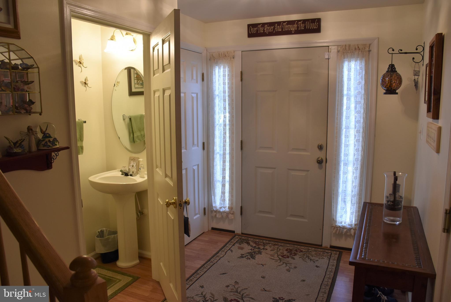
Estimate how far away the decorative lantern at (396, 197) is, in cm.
218.0
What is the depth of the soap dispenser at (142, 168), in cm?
305.1
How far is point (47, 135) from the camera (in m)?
1.74
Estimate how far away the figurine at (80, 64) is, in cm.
303.6
